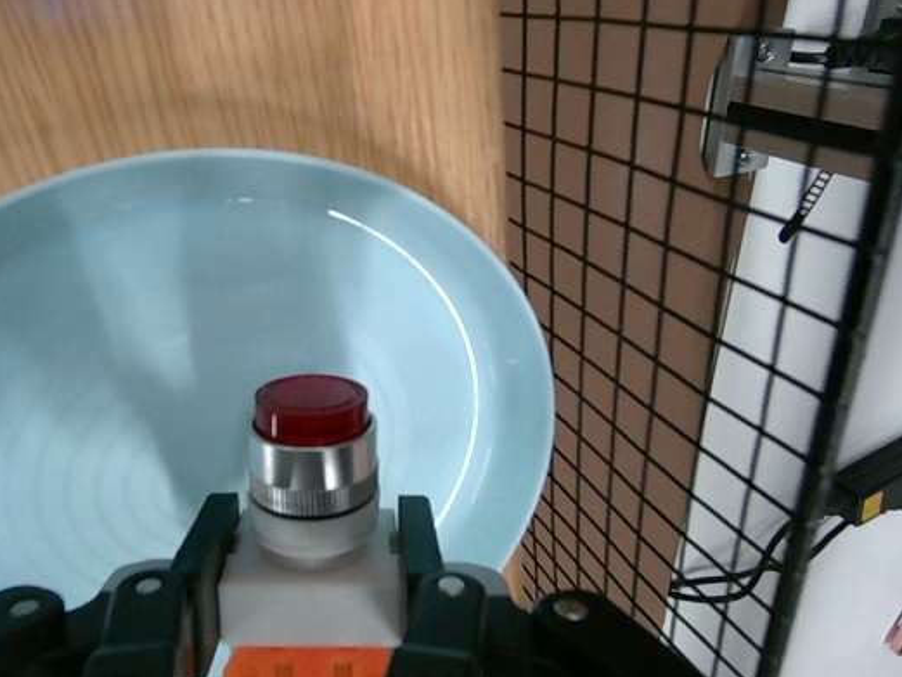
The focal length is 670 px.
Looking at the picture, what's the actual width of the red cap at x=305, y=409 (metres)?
Close to 0.021 metres.

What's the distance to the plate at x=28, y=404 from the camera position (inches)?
Maybe 6.0 inches.

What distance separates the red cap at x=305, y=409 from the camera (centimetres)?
Close to 12.7 centimetres.

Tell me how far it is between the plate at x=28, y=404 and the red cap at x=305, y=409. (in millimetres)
My estimate is 71 millimetres.

